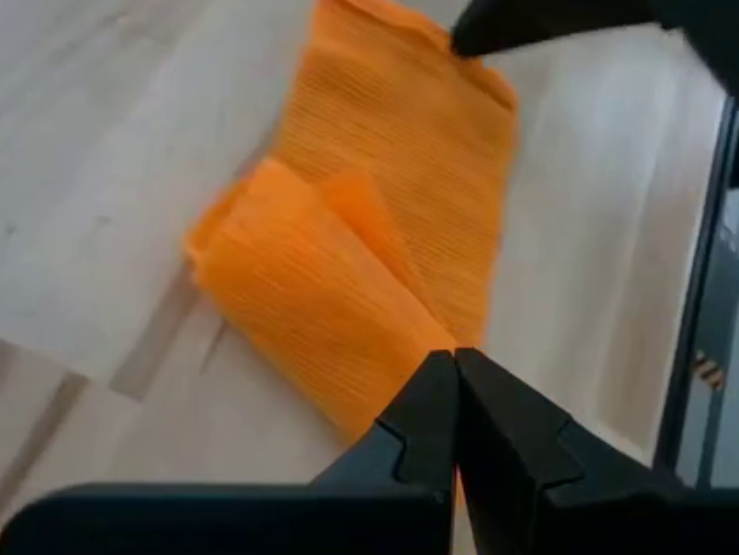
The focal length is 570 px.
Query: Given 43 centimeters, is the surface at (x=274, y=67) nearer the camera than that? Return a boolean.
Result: True
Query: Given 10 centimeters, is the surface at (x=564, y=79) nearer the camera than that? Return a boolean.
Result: False
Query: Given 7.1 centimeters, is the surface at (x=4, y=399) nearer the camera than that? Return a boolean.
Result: False
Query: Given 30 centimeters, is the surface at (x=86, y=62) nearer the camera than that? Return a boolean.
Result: True
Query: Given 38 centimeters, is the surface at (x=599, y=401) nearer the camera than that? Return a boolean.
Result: True
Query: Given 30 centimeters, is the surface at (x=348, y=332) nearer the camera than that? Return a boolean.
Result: True
